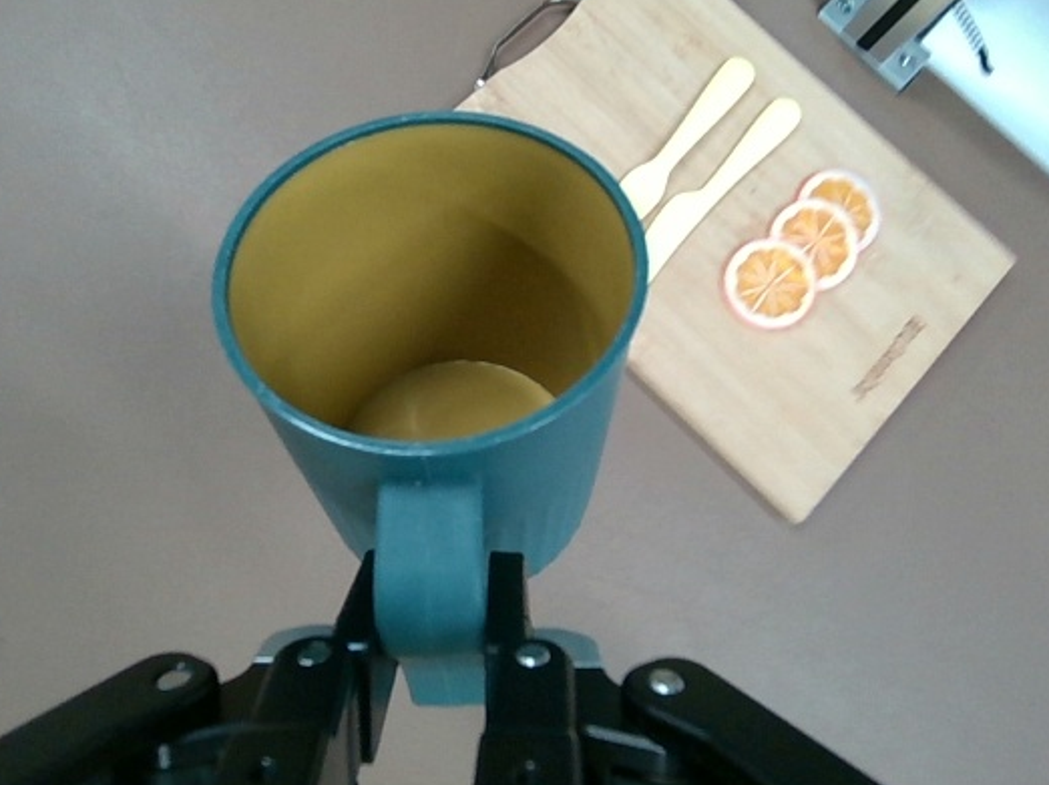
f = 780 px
the handle @ (x=429, y=565) real width = 0.018 m
camera range to the cutting board @ (x=790, y=400) = 0.478 m
further back: the handle @ (x=429, y=565) or the cup = the cup
